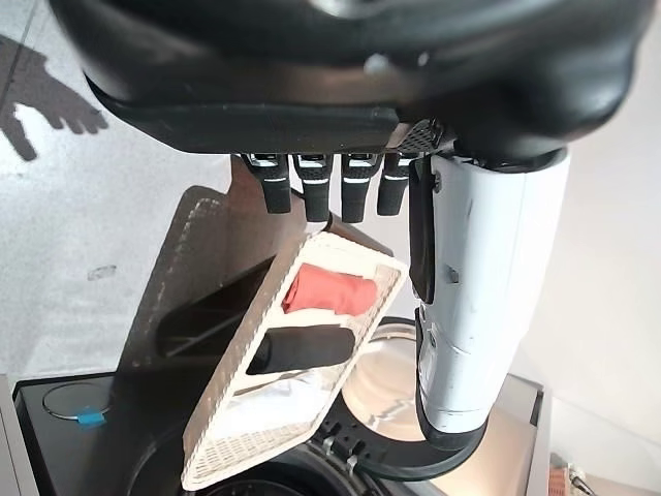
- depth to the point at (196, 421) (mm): 482
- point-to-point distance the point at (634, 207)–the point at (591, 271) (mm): 370
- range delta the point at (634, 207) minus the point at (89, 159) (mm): 1064
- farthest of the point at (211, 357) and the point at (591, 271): point at (591, 271)
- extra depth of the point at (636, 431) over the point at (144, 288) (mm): 1001
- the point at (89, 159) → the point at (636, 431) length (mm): 2433
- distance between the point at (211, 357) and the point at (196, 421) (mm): 154
